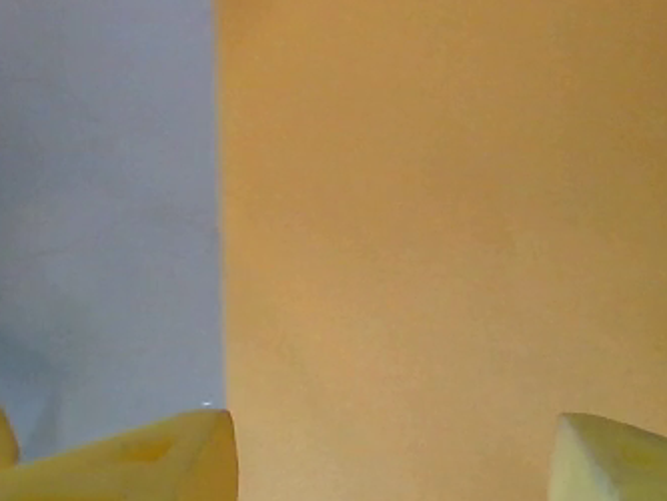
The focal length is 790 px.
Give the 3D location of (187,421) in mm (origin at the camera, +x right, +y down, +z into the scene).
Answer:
(-16, 19, 90)

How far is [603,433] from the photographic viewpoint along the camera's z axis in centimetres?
8.4

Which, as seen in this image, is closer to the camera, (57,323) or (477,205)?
(477,205)

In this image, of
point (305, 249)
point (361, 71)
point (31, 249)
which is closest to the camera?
point (361, 71)

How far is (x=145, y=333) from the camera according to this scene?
0.193 m

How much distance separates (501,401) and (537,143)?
4.5cm

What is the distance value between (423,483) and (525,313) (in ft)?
0.145

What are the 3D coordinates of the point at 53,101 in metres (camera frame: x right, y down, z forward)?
(-0.066, -0.036, 0.187)

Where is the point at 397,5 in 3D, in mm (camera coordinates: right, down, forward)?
(10, -38, 119)

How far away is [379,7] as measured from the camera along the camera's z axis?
0.122m

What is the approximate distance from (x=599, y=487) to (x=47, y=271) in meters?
0.172

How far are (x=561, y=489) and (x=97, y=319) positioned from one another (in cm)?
14.4

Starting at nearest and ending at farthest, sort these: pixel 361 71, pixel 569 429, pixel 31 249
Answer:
pixel 569 429 → pixel 361 71 → pixel 31 249

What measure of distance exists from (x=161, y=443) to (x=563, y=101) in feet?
0.225

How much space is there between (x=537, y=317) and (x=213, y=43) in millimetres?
78

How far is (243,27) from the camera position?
141mm

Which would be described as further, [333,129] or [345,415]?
[345,415]

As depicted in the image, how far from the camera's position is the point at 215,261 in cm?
16.7

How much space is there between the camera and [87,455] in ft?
0.270

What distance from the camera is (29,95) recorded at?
7.60 inches

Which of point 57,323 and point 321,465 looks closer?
point 321,465

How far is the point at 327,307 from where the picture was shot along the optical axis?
5.92 inches

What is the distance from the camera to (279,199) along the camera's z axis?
150 millimetres
